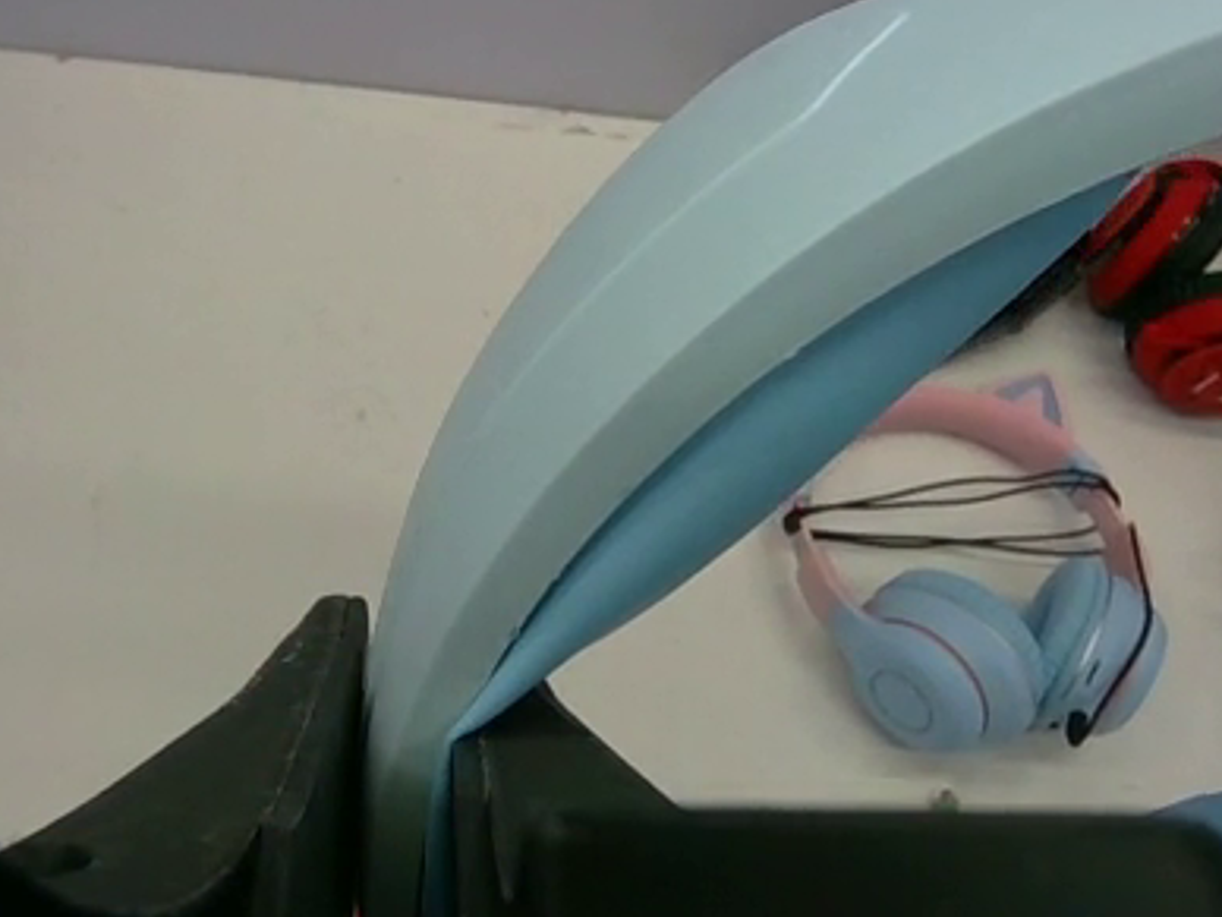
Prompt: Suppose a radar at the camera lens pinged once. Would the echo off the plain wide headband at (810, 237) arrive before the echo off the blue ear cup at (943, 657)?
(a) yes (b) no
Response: a

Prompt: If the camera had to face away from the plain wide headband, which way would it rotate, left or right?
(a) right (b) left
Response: b

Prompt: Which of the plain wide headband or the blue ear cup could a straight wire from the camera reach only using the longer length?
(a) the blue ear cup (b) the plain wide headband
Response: a

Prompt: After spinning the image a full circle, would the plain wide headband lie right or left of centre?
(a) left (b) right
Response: b

